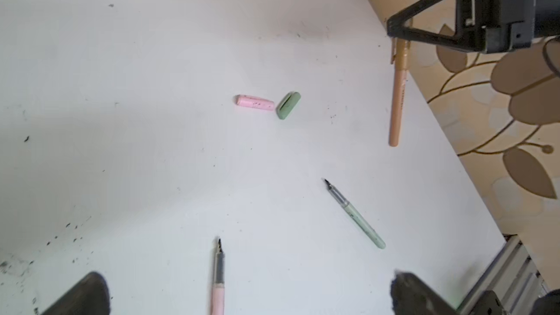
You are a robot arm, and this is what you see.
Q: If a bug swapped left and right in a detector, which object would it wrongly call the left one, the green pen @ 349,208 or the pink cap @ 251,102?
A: the green pen
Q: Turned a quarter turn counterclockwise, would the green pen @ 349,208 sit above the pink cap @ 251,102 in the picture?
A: yes
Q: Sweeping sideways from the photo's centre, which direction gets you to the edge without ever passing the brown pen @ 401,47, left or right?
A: left
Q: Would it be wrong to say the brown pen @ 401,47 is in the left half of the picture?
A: yes
